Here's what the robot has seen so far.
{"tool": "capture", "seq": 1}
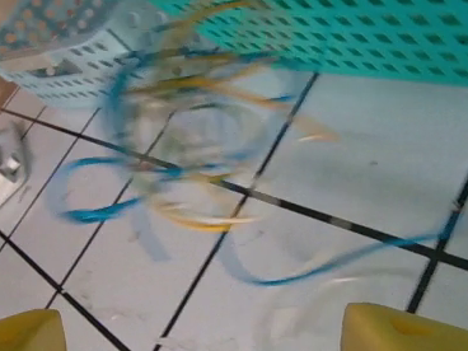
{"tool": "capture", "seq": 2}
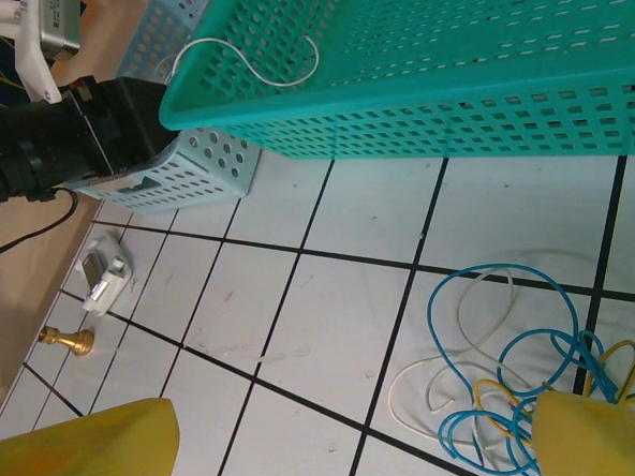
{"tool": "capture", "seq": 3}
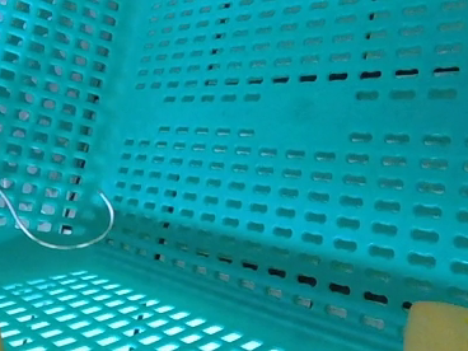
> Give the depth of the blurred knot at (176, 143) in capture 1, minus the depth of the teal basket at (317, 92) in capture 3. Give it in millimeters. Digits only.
80
